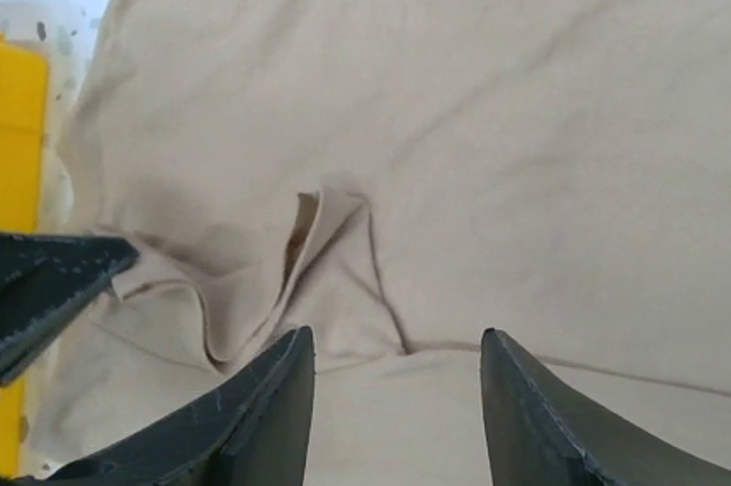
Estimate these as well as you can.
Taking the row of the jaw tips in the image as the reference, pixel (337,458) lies below it.
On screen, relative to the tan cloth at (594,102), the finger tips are lower.
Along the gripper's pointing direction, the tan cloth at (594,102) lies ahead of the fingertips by 13.4 cm.
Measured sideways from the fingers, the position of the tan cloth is 7.6 cm to the right.
